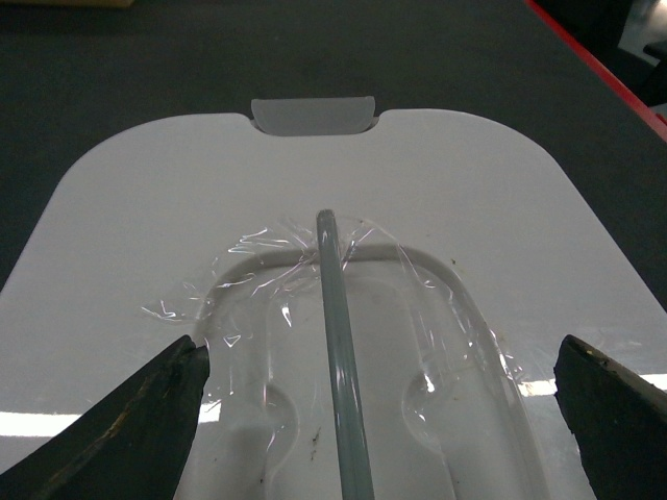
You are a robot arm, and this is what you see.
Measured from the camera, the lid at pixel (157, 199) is 177 mm away.
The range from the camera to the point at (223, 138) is 206 mm.
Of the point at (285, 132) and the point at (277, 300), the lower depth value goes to the point at (277, 300).
